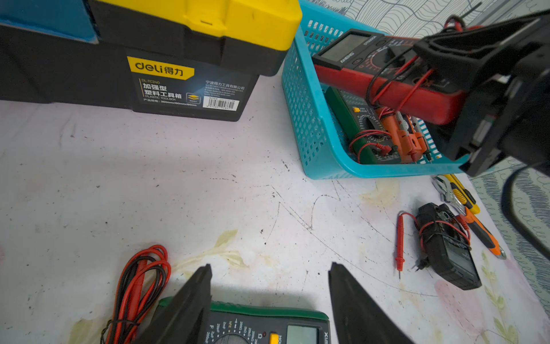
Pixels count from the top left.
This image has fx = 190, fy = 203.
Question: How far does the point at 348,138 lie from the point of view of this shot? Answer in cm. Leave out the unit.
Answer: 36

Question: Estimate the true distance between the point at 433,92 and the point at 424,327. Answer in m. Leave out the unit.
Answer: 0.29

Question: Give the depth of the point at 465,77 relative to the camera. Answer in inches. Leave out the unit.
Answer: 6

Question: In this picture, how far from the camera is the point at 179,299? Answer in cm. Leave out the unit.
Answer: 7

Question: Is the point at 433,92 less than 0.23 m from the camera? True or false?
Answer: true

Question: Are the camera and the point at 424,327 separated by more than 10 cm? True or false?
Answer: true

